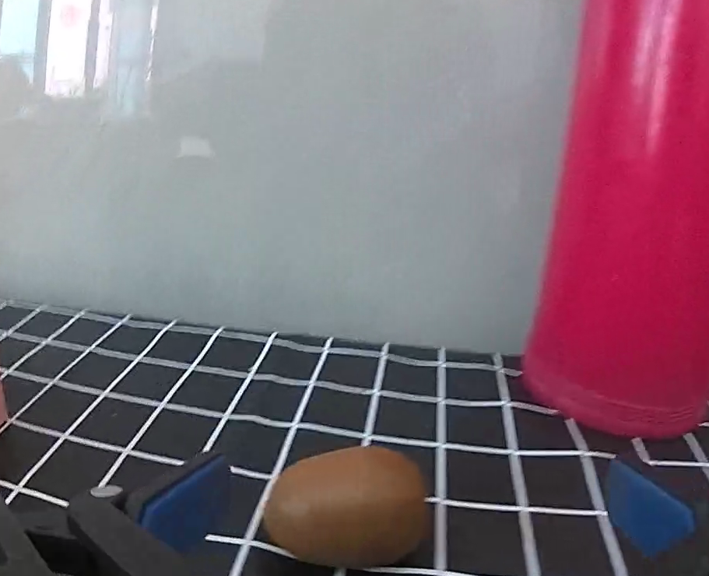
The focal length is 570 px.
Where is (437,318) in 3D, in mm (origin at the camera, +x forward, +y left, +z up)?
(431, -62, -23)

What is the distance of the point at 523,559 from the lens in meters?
0.215

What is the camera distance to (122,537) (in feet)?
0.239

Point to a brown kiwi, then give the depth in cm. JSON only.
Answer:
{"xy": [349, 507], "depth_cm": 20.0}

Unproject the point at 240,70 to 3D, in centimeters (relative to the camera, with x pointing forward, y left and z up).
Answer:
(39.7, 8.6, 15.8)

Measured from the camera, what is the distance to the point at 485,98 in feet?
1.254

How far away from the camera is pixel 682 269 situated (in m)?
0.283

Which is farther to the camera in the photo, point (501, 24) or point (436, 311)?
point (436, 311)

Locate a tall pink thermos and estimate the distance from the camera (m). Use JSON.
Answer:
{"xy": [675, 135], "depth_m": 0.266}

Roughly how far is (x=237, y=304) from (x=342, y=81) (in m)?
0.187

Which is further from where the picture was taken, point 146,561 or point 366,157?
point 366,157

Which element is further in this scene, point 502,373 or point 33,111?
point 33,111

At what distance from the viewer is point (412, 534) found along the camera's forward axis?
0.205 meters

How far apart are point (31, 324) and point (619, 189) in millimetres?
414

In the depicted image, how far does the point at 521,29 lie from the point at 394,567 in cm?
34.5

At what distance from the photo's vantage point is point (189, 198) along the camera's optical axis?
0.430m

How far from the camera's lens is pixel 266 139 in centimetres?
41.0

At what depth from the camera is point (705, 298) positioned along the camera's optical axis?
0.286 m

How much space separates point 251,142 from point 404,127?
0.365 feet
